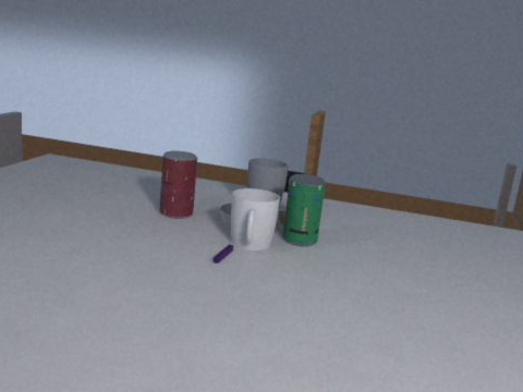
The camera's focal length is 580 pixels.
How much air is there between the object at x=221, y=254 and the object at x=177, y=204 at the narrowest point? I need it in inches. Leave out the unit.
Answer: 6.6
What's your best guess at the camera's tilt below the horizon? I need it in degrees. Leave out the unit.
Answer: 16
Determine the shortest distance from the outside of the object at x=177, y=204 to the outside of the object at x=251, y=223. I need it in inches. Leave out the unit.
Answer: 4.8
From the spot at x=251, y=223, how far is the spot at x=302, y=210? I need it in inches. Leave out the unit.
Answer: 4.6
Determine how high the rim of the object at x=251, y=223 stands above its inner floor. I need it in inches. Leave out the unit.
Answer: 3.5
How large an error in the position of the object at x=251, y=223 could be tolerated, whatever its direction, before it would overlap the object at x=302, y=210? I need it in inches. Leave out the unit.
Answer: 0.9
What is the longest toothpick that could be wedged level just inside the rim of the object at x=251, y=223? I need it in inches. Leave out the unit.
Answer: 3.2
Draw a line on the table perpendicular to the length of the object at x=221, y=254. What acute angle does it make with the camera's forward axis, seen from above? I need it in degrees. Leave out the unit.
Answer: 71
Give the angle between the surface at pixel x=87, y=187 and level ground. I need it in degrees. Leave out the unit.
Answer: 0
